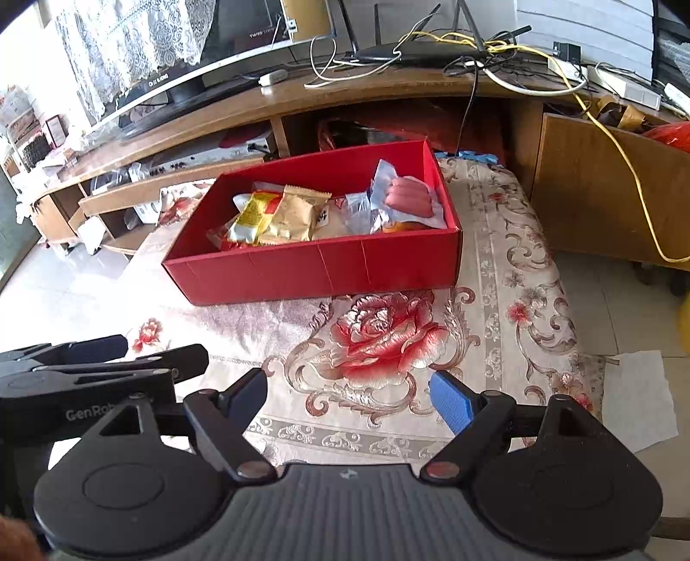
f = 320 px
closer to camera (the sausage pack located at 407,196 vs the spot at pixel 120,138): The sausage pack located at 407,196
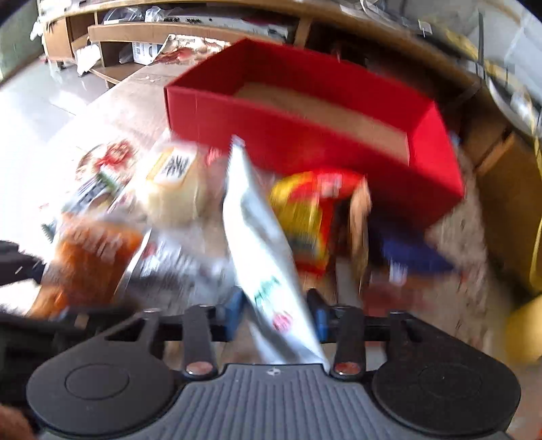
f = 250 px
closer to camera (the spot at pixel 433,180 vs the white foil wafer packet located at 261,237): The white foil wafer packet located at 261,237
